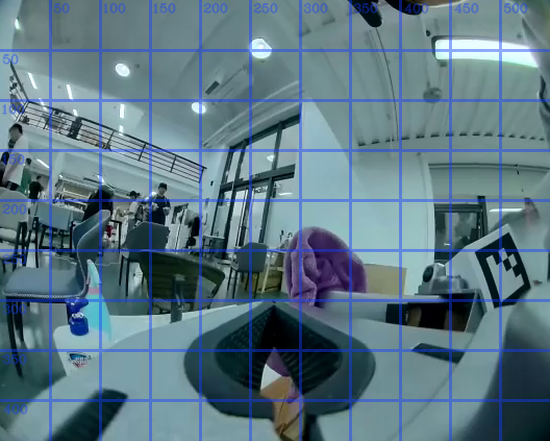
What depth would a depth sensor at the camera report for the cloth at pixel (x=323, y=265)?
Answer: The camera is separated from the cloth at pixel (x=323, y=265) by 0.13 meters.
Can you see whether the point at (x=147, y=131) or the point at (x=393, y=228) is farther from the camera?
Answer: From the camera's viewpoint, the farther of the point at (x=147, y=131) and the point at (x=393, y=228) is the point at (x=147, y=131).
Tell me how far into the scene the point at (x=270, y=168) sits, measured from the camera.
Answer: The z-distance from the camera to the point at (x=270, y=168) is 4.28 meters.
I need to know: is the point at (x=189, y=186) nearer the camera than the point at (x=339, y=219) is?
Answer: No.
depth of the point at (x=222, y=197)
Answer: Along the camera's viewing axis, the point at (x=222, y=197) is 5.47 meters out.
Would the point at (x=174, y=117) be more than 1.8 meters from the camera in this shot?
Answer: Yes.
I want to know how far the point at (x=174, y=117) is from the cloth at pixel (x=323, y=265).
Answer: The distance of the point at (x=174, y=117) from the cloth at pixel (x=323, y=265) is about 6.83 meters.
